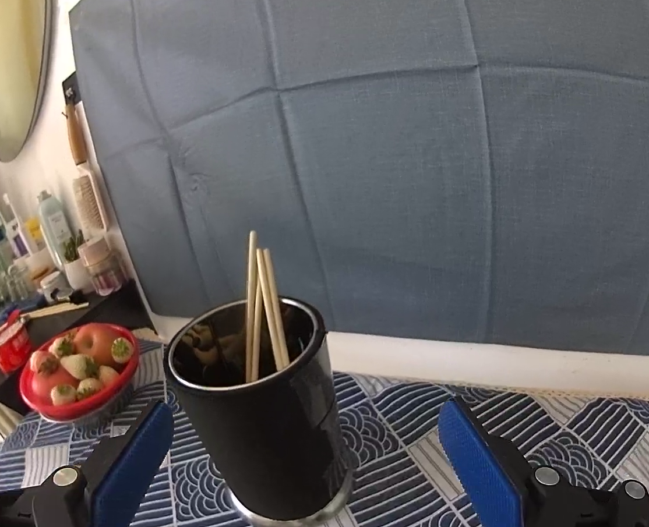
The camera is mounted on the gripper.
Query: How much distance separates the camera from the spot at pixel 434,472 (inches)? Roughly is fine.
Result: ~10 inches
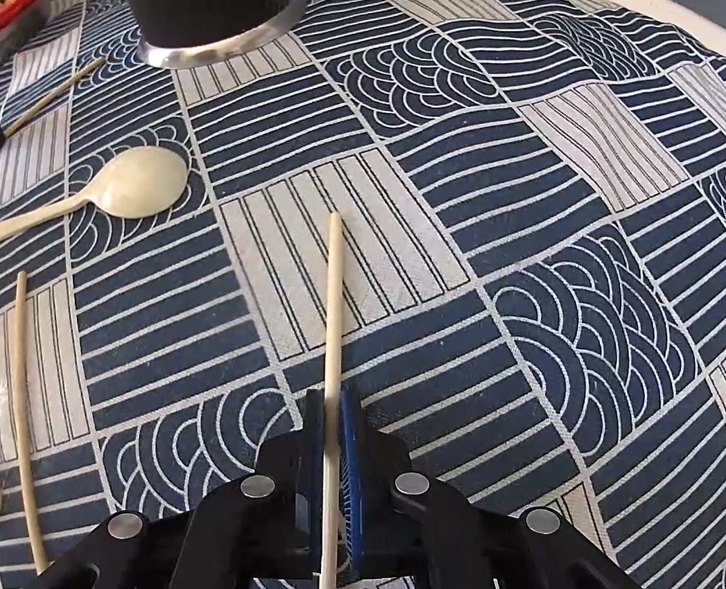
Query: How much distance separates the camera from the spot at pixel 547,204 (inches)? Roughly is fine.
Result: ~6 inches
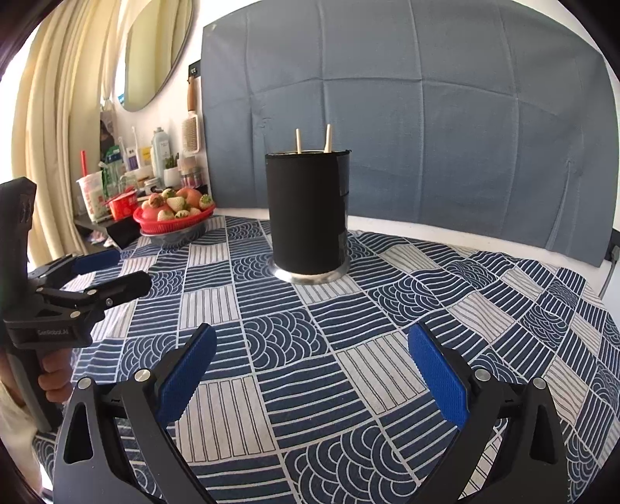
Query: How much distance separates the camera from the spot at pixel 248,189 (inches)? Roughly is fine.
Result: ~24 inches
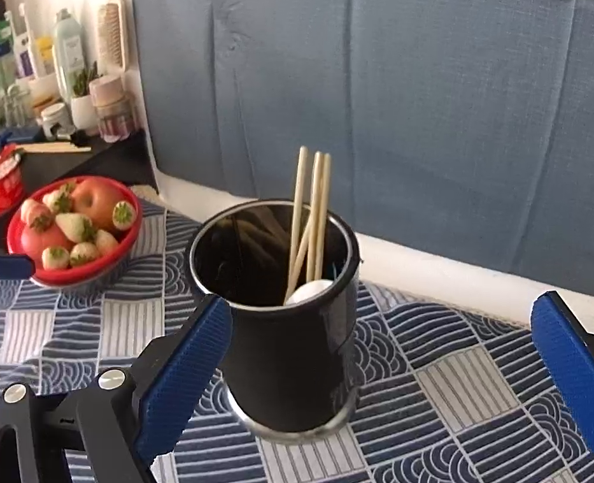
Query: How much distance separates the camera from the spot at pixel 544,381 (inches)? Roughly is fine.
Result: ~11 inches
